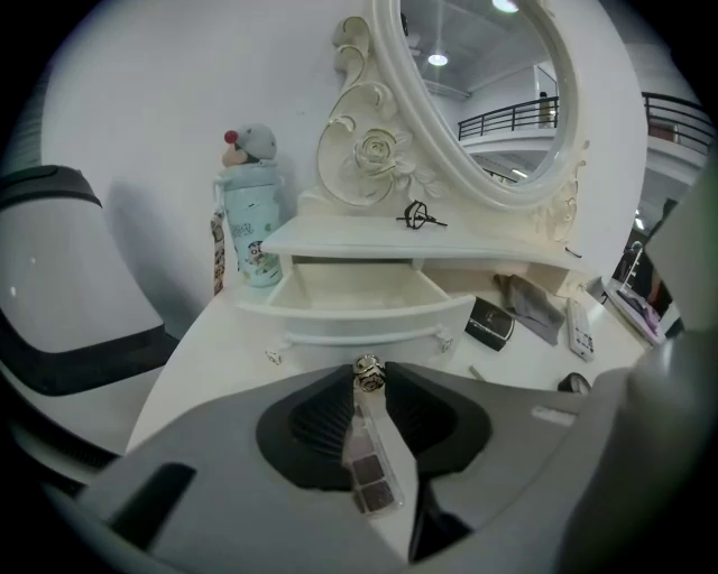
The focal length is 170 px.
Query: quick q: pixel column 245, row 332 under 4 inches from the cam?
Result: nope
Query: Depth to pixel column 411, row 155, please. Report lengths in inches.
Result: approx. 8.6 inches
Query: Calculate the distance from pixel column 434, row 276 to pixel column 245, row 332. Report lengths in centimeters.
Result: approx. 31.0 centimeters
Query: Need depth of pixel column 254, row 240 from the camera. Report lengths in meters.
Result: approx. 0.198 meters
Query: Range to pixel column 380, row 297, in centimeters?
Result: approx. 21.9 centimeters
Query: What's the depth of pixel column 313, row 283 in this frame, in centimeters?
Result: approx. 19.6 centimeters
